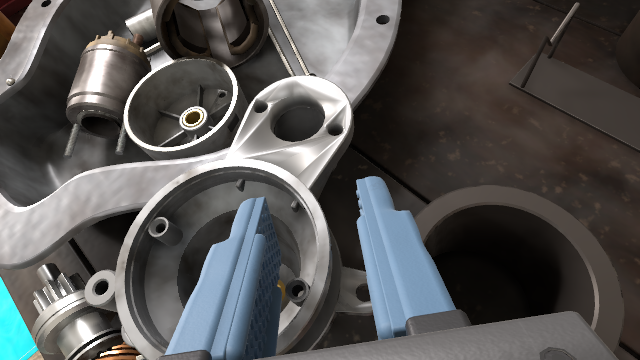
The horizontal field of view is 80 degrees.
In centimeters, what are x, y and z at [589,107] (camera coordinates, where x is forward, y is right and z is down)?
(26.7, 19.0, -5.1)

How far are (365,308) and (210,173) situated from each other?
0.093m

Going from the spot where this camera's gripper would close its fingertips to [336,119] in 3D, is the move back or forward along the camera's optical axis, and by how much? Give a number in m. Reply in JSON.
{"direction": "forward", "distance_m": 0.022}

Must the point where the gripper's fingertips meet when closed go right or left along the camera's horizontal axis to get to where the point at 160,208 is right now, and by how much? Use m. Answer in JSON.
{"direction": "left", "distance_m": 0.071}

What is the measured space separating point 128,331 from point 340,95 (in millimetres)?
133

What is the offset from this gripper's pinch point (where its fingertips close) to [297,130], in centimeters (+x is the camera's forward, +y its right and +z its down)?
(5.6, -1.1, -4.3)

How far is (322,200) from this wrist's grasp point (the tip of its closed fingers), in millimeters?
115

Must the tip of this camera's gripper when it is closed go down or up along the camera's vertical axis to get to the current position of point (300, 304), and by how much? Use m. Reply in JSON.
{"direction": "down", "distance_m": 0.033}

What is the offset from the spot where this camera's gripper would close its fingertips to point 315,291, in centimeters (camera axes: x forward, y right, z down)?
(-1.2, -0.1, 2.6)

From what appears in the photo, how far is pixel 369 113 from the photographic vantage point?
0.295 metres

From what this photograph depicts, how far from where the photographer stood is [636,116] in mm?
259

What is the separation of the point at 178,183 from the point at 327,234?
0.239ft

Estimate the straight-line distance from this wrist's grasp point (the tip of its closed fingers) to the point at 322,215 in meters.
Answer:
0.003

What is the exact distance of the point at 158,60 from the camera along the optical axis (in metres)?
0.350

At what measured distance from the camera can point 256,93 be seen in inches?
12.40

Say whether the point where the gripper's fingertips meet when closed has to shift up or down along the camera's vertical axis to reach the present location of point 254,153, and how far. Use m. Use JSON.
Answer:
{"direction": "up", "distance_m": 0.027}

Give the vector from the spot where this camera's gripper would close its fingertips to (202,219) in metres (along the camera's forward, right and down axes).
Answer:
(0.031, -0.056, 0.004)

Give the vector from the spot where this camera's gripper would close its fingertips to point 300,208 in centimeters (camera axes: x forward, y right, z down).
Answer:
(1.8, -0.8, -0.2)

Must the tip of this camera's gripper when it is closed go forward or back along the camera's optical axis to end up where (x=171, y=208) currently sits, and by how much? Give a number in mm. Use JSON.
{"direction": "forward", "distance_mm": 23}

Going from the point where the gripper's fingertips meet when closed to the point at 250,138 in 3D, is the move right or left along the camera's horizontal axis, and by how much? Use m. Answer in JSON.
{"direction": "left", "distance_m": 0.031}
